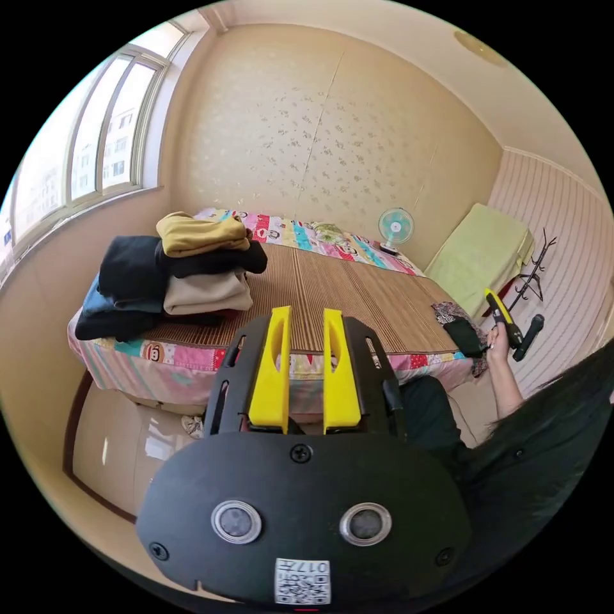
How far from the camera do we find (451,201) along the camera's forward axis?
1634mm

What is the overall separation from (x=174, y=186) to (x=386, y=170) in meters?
2.203

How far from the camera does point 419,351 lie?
64.2cm

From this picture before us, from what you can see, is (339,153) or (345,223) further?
(345,223)

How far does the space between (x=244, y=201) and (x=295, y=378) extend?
1770mm

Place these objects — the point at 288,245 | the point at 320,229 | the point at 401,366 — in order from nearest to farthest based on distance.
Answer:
1. the point at 401,366
2. the point at 288,245
3. the point at 320,229

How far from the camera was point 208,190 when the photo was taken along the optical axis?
137.6cm

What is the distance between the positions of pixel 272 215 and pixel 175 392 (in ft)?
5.766

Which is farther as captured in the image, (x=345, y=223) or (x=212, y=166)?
(x=345, y=223)

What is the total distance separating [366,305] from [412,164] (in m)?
1.895

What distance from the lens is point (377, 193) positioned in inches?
64.26

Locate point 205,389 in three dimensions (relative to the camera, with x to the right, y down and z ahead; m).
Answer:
(-0.292, 0.216, 0.421)

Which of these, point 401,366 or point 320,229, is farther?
point 320,229

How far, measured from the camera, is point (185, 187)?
1287 millimetres

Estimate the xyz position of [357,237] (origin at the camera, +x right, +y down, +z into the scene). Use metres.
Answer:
(0.511, -0.822, 1.875)

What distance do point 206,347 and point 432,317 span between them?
1.093 meters

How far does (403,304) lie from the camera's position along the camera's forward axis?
930 mm

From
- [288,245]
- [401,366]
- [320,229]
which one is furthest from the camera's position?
[320,229]

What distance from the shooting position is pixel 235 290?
436 millimetres

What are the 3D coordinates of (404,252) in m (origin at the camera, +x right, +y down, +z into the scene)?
(1.225, -0.778, 2.116)

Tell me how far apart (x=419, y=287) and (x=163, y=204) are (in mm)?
2438

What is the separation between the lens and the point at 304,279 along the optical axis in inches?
32.97

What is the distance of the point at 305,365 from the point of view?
0.495m
